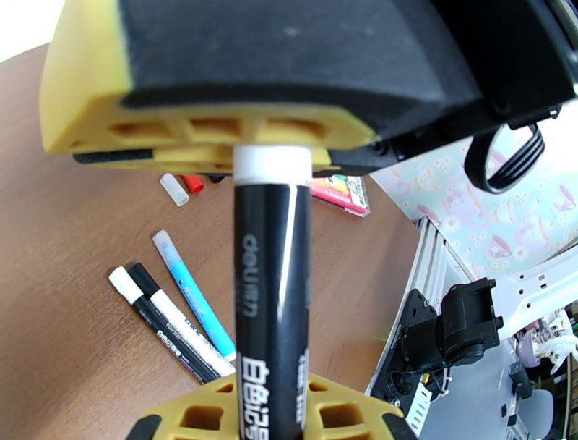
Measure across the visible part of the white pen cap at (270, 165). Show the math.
Actual size ≈ 1.3 cm
Endpoints: (234, 164), (311, 167)
Apparent size = √((311 - 234)² + (167 - 164)²) = 77 px
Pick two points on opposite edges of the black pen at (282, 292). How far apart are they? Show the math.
Actual size ≈ 1.3 cm
Endpoints: (235, 292), (310, 292)
Apparent size = 310 - 235 = 75 px
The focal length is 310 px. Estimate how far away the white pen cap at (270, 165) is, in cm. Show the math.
Depth = focal length · actual size / apparent size = 310 · 1.3 / 77 = 5.2 cm
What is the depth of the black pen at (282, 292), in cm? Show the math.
Depth = focal length · actual size / apparent size = 310 · 1.3 / 75 = 5.4 cm
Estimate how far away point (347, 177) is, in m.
0.461
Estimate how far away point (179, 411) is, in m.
0.064
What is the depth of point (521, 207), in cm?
43.9
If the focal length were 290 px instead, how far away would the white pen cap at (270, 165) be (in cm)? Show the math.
Depth = focal length · actual size / apparent size = 290 · 1.3 / 77 = 4.9 cm
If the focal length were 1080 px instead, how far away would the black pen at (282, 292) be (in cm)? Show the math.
Depth = focal length · actual size / apparent size = 1080 · 1.3 / 75 = 18.7 cm
